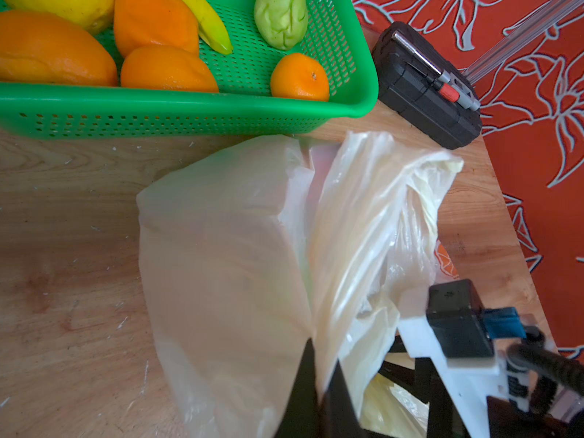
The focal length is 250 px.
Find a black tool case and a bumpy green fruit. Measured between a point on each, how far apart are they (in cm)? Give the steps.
Black tool case: pixel (442, 119), depth: about 45.6 cm
Bumpy green fruit: pixel (279, 15), depth: about 30.5 cm
Offset in the image plane: about 28.6 cm
Depth offset = 45.6 - 30.5 = 15.1 cm
Distance = sqrt(offset in the image plane^2 + depth offset^2) = sqrt(28.6^2 + 15.1^2) = 32.3 cm
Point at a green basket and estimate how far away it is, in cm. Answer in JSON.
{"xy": [218, 111], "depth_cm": 18.5}
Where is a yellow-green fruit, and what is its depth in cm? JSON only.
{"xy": [211, 26], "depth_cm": 27.7}
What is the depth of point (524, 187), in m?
0.636
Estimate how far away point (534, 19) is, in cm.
58.9
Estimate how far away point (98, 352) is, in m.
0.183
